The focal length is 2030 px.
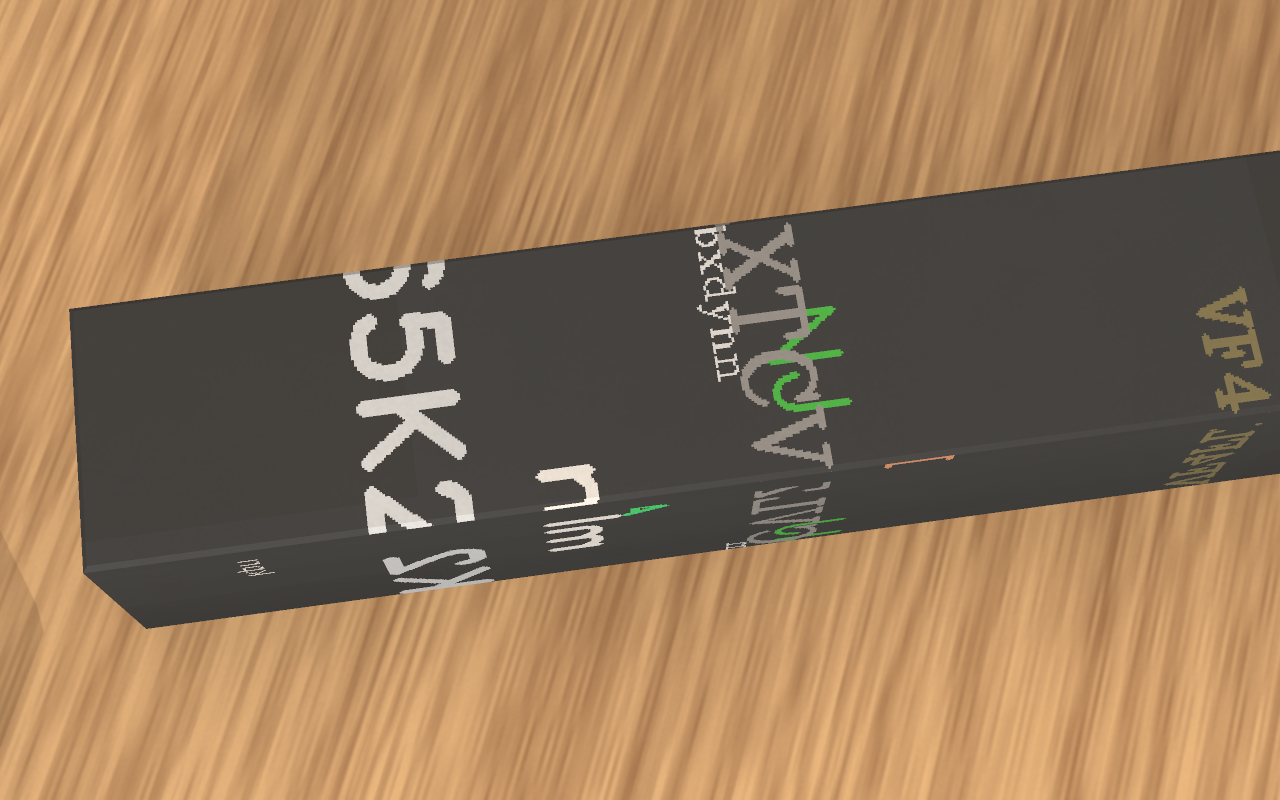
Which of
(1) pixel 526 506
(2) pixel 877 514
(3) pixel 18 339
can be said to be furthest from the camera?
(3) pixel 18 339

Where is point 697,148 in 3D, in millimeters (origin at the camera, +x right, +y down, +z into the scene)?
(10, -45, 363)

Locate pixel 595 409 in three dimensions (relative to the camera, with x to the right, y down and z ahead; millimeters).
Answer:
(-7, 1, 305)

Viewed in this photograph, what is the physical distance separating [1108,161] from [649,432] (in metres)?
0.111

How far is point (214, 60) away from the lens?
370 mm

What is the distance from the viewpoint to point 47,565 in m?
0.340

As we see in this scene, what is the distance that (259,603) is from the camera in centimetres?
33.0

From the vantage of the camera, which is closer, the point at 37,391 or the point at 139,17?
the point at 37,391

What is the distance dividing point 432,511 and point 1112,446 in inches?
4.10

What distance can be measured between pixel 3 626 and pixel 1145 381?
0.189 metres

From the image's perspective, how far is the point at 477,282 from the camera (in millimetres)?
312

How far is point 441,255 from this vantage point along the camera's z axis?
1.172 feet

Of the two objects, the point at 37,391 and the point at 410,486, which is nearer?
the point at 410,486

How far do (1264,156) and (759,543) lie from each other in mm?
102

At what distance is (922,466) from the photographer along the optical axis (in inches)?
12.08

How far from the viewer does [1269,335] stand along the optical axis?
0.308 m

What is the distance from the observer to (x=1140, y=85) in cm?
36.7

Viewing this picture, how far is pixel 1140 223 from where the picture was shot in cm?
31.4

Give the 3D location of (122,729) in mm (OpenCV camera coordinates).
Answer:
(-84, 54, 331)

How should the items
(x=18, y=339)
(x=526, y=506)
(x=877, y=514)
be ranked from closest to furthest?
(x=526, y=506) < (x=877, y=514) < (x=18, y=339)

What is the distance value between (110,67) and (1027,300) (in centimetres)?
17.3

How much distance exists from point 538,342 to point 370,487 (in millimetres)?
34

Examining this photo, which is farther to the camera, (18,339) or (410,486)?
(18,339)
